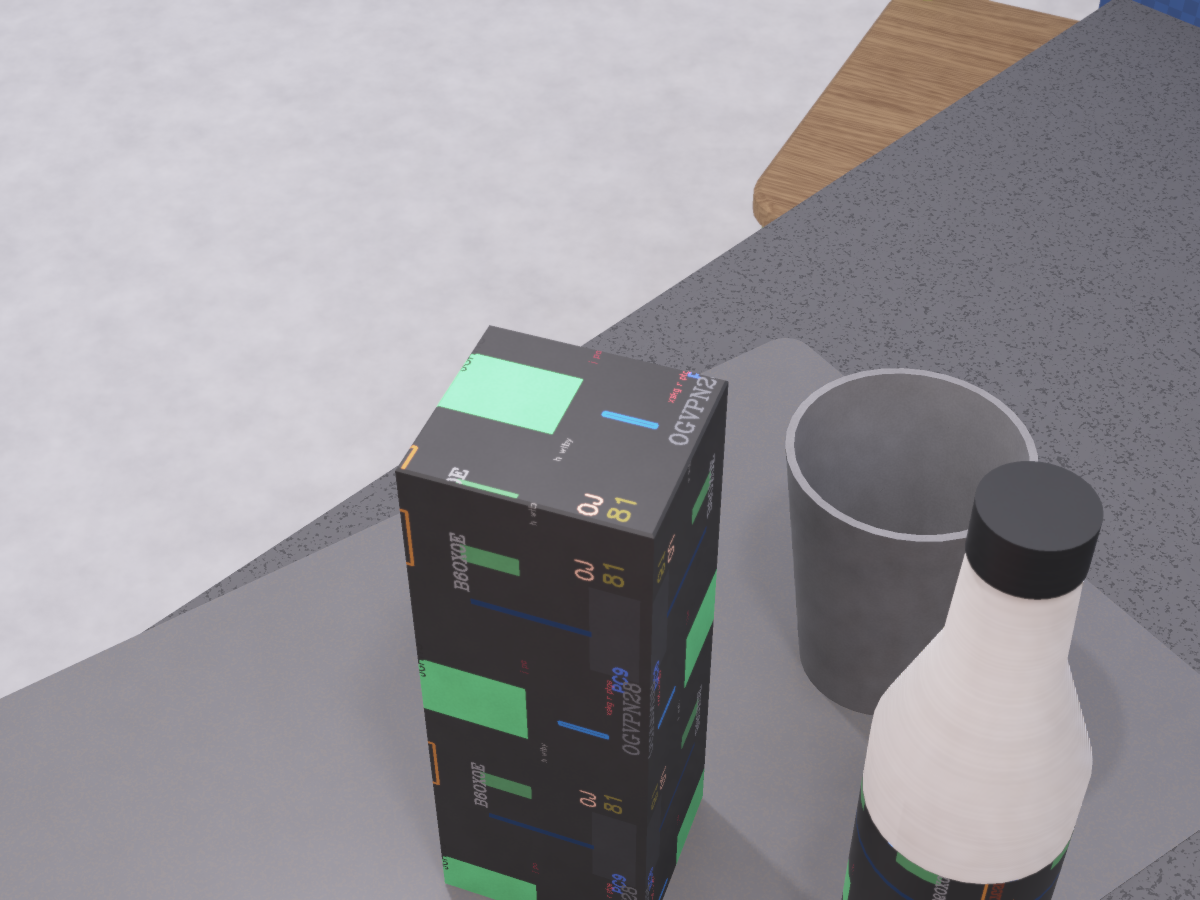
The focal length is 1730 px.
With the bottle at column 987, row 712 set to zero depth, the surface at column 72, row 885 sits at 16.3 centimeters.
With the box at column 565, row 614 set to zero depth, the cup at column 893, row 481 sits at 18.0 centimeters.
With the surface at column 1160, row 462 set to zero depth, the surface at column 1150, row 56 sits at 24.3 centimeters.
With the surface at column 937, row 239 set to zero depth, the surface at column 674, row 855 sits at -27.3 centimeters.
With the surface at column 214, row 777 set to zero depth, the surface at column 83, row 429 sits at 128.5 centimeters.
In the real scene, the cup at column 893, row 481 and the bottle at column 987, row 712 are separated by 22.6 centimeters, point to point.
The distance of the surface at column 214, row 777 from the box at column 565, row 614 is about 21.8 centimeters.
